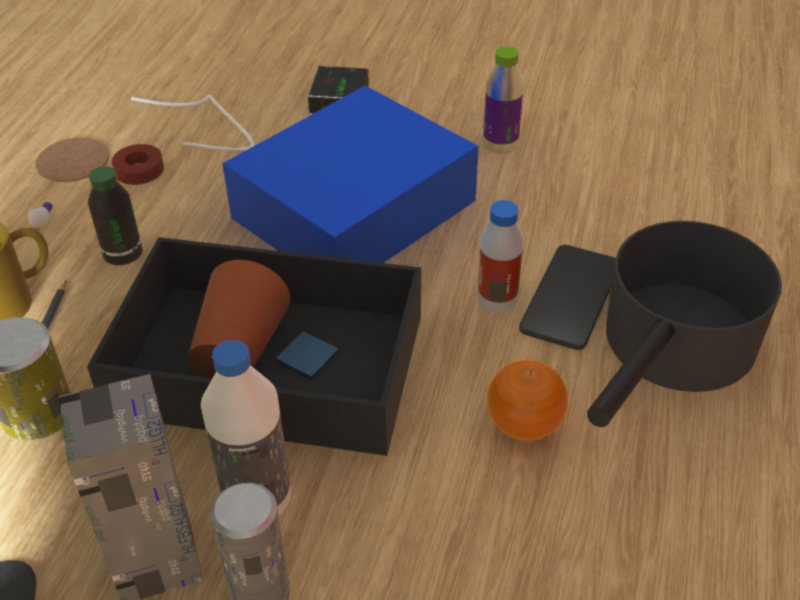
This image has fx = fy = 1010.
**Give the 3D distance separating pixel x=491, y=24 and the bottle at pixel x=113, y=218. Measure in inches. Leave out the unit.**
29.5

**How much is the distance from the cup at pixel x=238, y=312 to the tile at pixel x=307, y=355? Measure in inches. Leave out the unit.**
3.9

**Less than 30 in from the camera: is that where the bottle at pixel x=113, y=218 is?**
No

**is pixel x=491, y=24 behind the cup at pixel x=238, y=312 depth-wise**
Yes

**I'd like the distance from the camera to the tile at pixel x=307, y=355. Measure in inches. Leave out the unit.**
43.0

**Can you estimate how far pixel x=748, y=410 is from pixel x=519, y=413? Measure in inches. Leave out the unit.**
10.0

**Assess if pixel x=95, y=242 is at a larger distance from the camera than pixel x=396, y=386.**
Yes

